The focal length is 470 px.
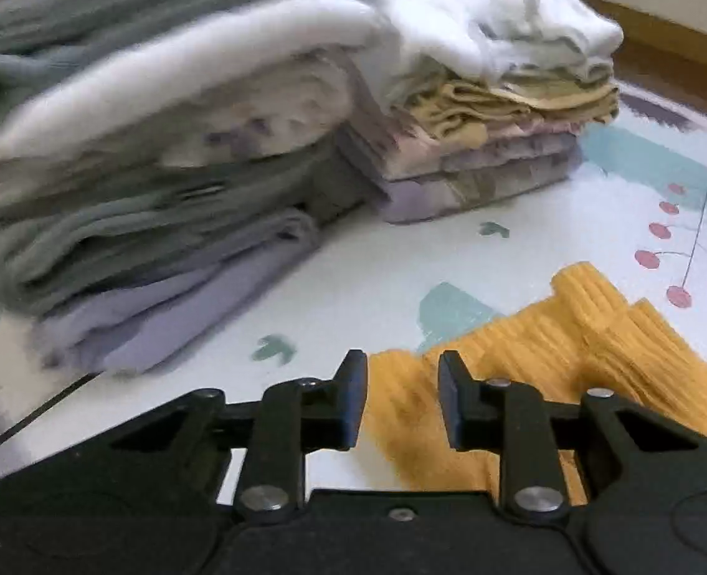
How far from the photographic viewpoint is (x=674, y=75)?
81.5 cm

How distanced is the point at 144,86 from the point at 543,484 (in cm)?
20.5

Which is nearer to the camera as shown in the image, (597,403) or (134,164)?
(597,403)

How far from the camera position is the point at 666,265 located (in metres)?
0.317

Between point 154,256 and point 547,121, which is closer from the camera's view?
point 154,256

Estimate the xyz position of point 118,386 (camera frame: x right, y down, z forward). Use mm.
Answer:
(-144, 62, 252)

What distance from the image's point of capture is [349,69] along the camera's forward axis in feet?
0.824

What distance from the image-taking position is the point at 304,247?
323 mm

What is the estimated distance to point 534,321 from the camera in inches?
10.39

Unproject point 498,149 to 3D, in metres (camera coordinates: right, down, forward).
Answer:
(0.113, -0.109, 0.340)

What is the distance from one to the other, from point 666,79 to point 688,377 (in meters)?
0.913

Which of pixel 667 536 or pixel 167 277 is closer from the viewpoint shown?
pixel 667 536

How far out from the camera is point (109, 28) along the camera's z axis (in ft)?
0.550

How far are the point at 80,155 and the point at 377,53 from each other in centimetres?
16.9

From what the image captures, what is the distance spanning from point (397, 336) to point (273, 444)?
0.209 metres

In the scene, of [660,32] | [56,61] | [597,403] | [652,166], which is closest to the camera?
[597,403]

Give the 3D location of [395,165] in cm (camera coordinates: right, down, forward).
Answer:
(2.9, -8.6, 31.7)

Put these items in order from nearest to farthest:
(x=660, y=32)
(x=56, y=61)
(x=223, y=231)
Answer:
(x=56, y=61)
(x=223, y=231)
(x=660, y=32)

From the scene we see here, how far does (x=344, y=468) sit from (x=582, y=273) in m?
0.189

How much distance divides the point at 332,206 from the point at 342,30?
0.174m

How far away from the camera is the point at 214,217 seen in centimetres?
25.9

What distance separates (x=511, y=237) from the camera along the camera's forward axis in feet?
1.143

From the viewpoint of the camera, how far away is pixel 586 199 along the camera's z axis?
390 millimetres
